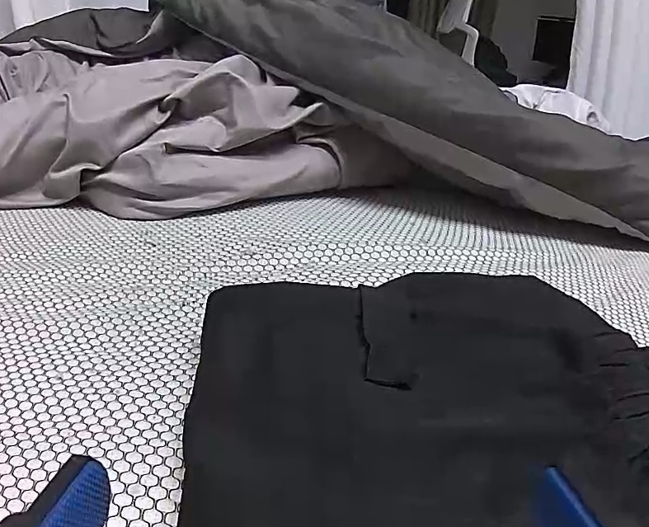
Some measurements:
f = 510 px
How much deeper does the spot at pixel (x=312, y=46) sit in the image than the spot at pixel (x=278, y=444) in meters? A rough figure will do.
The spot at pixel (x=312, y=46) is 0.53 meters farther back.
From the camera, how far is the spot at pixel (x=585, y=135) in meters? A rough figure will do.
Somewhere near 0.76 meters.
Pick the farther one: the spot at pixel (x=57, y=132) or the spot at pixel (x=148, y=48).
The spot at pixel (x=148, y=48), by depth.
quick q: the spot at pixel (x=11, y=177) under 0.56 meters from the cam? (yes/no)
No
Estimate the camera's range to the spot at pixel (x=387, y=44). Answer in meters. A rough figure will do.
Depth: 0.80 meters.
